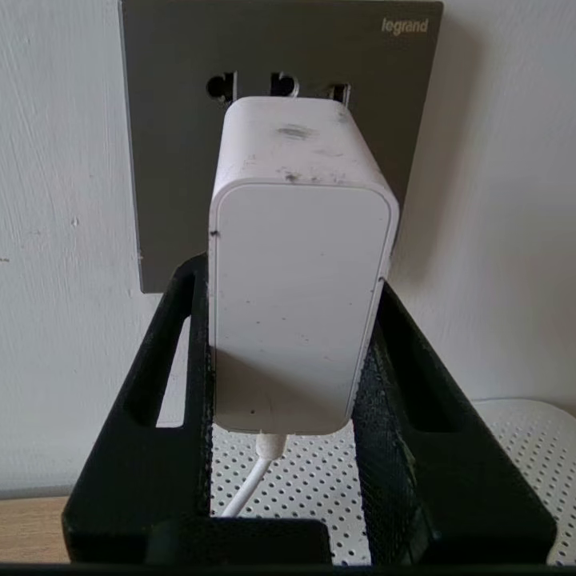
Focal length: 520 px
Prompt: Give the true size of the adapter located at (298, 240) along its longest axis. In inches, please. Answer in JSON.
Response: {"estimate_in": 2.8}

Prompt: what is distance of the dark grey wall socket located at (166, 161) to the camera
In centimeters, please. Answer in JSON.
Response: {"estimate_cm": 15.6}

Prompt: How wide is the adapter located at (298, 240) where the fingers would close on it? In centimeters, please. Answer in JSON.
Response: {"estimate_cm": 3.0}

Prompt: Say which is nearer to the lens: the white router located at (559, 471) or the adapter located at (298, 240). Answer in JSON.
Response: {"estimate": "adapter"}

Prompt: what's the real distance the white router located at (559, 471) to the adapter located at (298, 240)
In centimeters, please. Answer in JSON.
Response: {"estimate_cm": 19.6}

